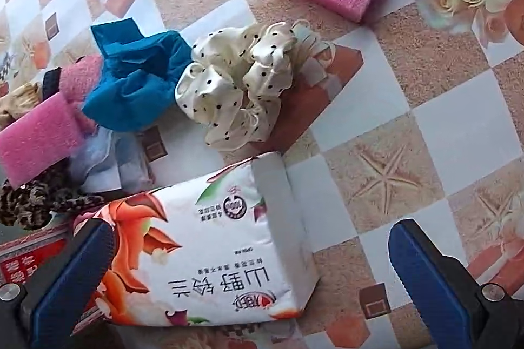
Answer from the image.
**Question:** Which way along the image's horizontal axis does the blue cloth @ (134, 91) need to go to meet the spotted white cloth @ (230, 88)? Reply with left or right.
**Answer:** Right.

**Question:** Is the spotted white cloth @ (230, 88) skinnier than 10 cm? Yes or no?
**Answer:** Yes.

